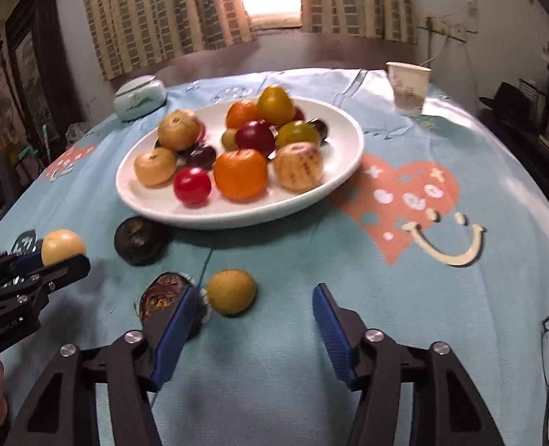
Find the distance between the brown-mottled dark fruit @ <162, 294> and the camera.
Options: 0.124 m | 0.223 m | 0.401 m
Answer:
0.124 m
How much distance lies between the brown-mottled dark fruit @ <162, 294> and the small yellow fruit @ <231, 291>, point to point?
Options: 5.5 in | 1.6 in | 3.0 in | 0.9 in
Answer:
1.6 in
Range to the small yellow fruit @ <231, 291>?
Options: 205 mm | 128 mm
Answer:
128 mm
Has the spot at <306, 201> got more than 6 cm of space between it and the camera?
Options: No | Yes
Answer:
Yes
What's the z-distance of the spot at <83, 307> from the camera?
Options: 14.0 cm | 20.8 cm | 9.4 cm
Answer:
14.0 cm
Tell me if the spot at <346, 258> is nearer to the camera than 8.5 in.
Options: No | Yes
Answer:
Yes
